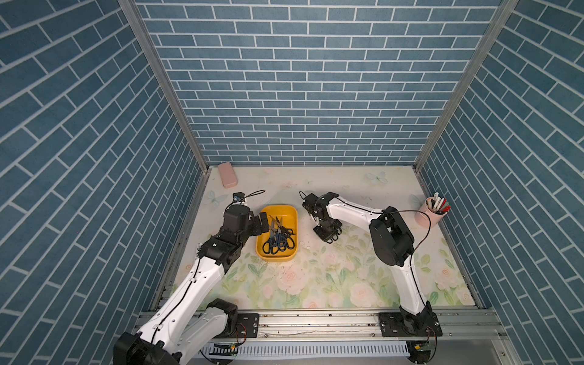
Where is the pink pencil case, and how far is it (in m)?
(228, 175), 1.169 m
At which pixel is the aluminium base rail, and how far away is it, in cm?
(287, 327), 76.3 cm
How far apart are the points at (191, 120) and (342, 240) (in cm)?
88.3
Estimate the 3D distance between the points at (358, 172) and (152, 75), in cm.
100.9
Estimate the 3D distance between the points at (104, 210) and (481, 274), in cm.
126.9
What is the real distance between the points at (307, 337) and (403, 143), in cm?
97.5
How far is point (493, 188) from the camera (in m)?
0.78
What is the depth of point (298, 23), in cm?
75.6
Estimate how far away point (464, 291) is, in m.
0.84
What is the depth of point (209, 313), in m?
0.62
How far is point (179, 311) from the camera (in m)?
0.43
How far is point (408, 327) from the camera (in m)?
0.68
